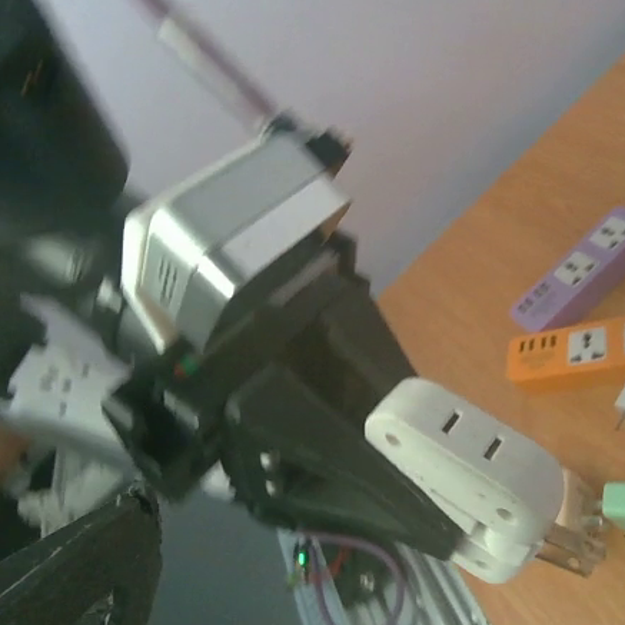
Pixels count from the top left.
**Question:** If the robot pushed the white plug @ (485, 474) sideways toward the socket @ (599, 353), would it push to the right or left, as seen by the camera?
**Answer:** right

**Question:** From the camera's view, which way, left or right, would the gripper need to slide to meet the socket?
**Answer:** right

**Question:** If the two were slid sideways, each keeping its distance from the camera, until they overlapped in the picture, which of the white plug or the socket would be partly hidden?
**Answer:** the socket

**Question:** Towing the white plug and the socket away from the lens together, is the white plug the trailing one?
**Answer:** yes

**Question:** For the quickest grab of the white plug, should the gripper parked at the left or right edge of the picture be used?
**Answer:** right

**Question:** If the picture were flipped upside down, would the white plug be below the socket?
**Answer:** no

